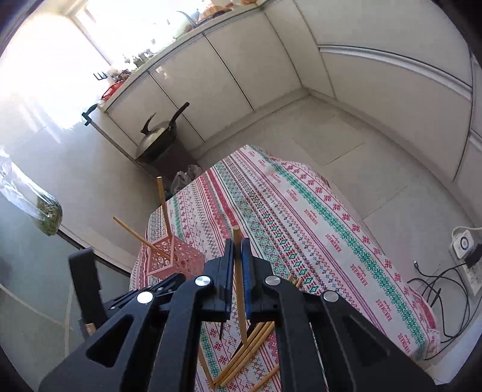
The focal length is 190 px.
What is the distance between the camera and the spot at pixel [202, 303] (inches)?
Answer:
Roughly 2.7 inches.
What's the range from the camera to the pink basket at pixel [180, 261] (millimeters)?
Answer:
Roughly 323 millimeters.
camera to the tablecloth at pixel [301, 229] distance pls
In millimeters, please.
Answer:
Roughly 323 millimeters.
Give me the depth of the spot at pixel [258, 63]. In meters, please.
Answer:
Roughly 0.938 meters.
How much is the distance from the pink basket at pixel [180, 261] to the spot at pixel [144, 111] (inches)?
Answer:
Roughly 43.0 inches.
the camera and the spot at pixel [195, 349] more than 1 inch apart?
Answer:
Yes.
